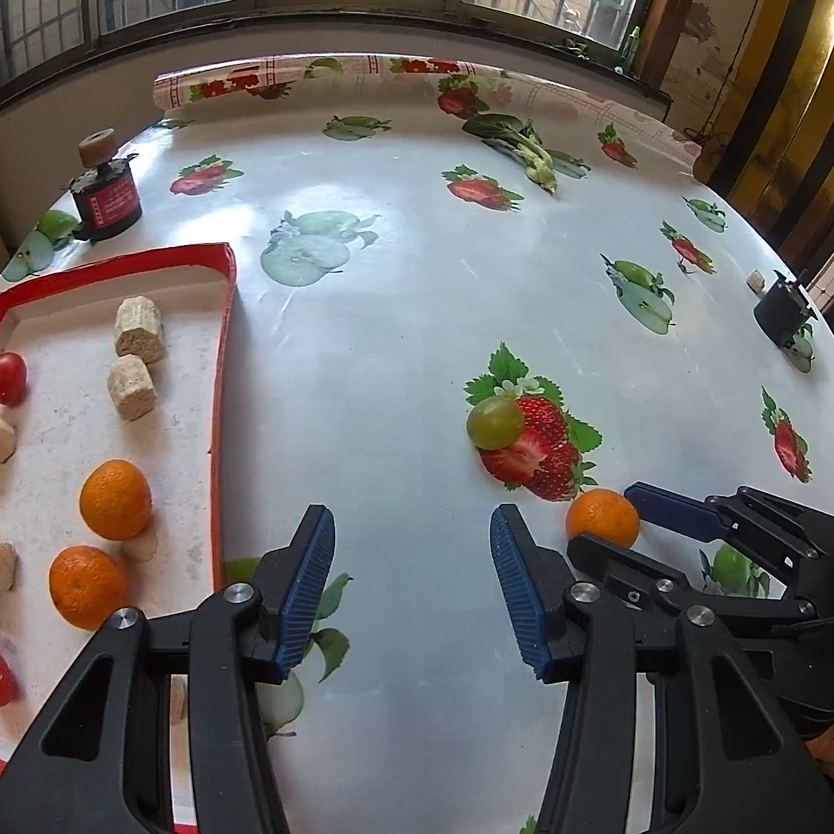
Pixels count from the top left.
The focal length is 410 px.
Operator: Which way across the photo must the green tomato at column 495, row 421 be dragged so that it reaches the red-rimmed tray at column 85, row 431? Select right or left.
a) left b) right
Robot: a
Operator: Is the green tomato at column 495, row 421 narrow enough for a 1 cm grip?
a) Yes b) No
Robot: b
